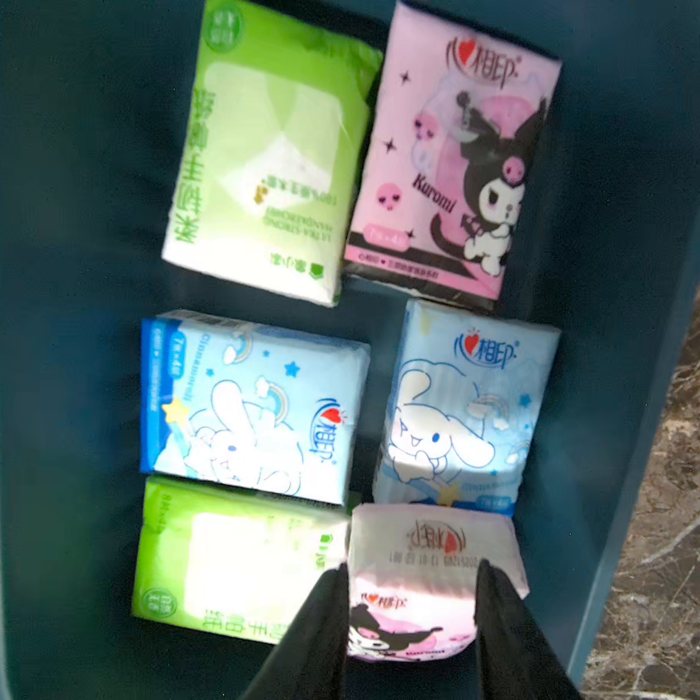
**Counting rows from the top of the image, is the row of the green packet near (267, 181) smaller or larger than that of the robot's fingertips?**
smaller

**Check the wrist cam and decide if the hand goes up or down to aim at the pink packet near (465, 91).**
up

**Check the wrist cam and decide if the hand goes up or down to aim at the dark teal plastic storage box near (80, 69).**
up

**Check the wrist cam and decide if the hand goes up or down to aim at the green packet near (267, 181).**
up

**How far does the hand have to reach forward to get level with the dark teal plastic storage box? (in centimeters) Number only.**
5.3

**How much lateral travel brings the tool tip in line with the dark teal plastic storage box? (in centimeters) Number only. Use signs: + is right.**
-8.1

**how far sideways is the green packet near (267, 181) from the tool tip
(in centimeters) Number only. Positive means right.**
-4.2

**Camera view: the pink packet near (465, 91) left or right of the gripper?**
right

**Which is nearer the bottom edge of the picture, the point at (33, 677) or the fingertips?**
the point at (33, 677)

